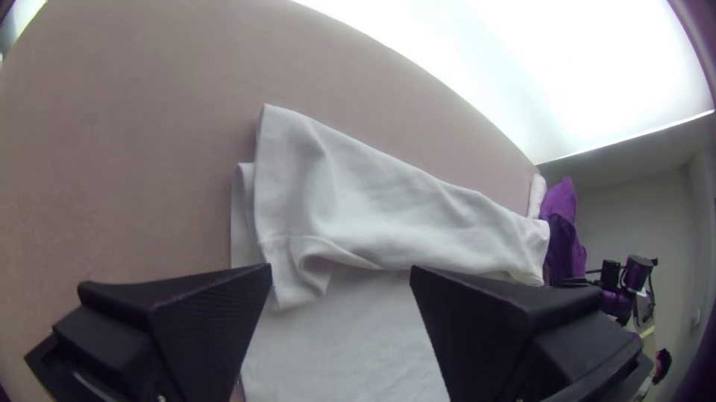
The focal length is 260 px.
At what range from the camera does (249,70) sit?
0.18 meters

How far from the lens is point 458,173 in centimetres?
32.1

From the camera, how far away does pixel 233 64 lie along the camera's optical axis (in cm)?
17.3

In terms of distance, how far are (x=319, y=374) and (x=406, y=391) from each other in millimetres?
114

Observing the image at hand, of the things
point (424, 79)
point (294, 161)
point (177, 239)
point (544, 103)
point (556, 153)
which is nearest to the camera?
point (177, 239)

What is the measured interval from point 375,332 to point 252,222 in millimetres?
139

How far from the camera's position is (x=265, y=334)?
6.01 inches

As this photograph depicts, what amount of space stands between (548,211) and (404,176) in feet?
1.60

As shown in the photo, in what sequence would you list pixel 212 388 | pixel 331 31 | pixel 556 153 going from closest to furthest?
1. pixel 212 388
2. pixel 331 31
3. pixel 556 153

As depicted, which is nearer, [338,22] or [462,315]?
[462,315]

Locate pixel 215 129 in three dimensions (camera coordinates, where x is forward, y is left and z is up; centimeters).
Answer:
(15.9, 8.6, 5.3)

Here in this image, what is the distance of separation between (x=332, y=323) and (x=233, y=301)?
123 millimetres

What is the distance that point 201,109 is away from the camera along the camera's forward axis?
0.15 meters

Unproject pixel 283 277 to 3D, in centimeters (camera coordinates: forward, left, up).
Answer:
(14.8, 3.4, -4.3)

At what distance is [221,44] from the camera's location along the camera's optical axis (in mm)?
168

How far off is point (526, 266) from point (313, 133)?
1.376ft

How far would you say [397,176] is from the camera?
0.748 feet

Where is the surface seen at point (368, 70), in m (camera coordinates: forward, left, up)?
(0.259, -0.032, 0.152)

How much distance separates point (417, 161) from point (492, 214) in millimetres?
149

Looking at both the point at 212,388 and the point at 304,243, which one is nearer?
the point at 212,388

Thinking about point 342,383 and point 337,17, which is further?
point 337,17

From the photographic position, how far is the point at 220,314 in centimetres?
6.8

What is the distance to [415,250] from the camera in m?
0.21
